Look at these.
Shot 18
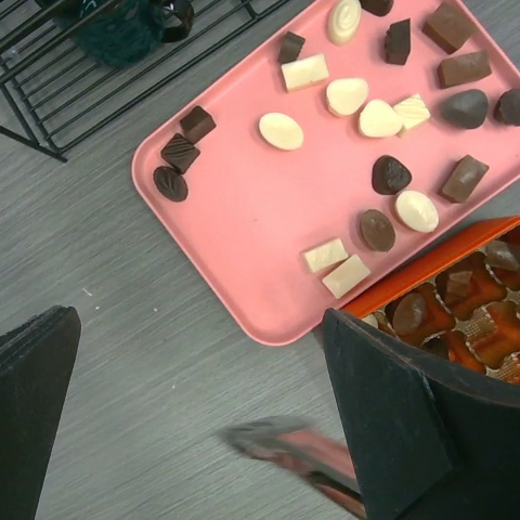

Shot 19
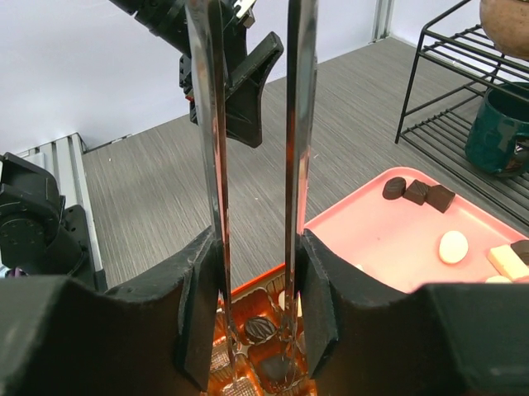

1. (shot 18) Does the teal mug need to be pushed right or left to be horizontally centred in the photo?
right
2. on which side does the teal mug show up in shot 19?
right
